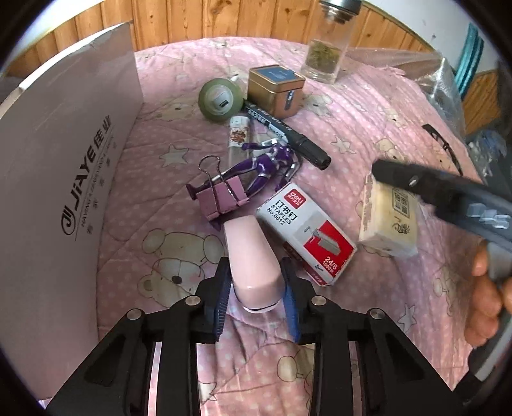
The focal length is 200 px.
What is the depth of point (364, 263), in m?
0.135
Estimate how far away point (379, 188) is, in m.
0.137
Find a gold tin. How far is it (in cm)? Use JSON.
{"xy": [275, 88], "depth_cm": 16.4}
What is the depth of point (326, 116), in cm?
21.6
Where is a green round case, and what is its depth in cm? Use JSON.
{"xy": [221, 99], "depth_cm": 16.3}
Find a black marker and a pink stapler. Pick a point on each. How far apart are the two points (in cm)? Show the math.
Black marker: at (288, 134), depth ≈ 17.3 cm
Pink stapler: at (251, 256), depth ≈ 10.1 cm
Difference in the image plane ≈ 10.1 cm
Depth difference = 17.3 - 10.1 = 7.2 cm
Distance = sqrt(difference in the image plane^2 + depth difference^2) = sqrt(10.1^2 + 7.2^2) = 12.4 cm
